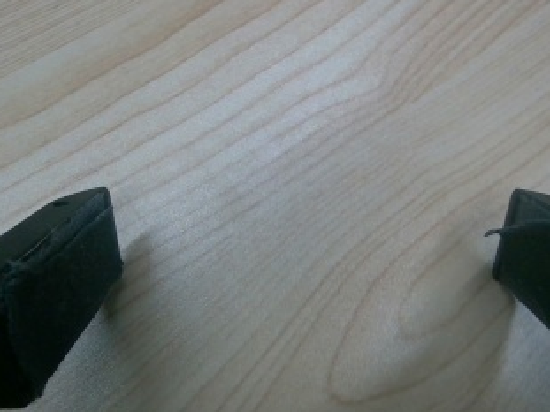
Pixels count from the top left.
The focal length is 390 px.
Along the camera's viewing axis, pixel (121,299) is 10.4 centimeters out.
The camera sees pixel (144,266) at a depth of 10.7 centimeters.
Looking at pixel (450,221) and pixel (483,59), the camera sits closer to pixel (450,221).
